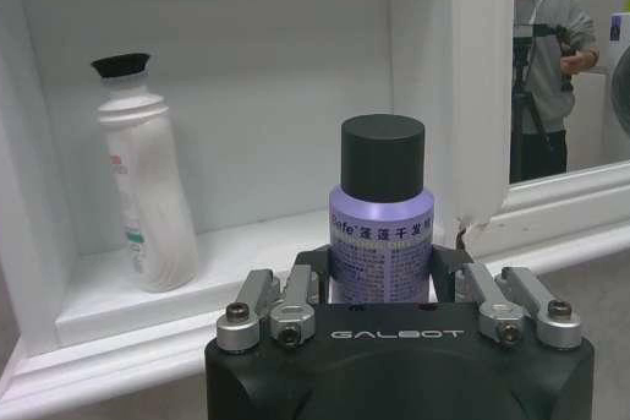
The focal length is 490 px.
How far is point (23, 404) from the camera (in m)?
0.27
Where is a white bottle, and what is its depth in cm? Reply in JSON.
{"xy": [136, 120], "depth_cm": 29.2}
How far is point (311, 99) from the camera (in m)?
0.42
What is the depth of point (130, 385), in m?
0.29
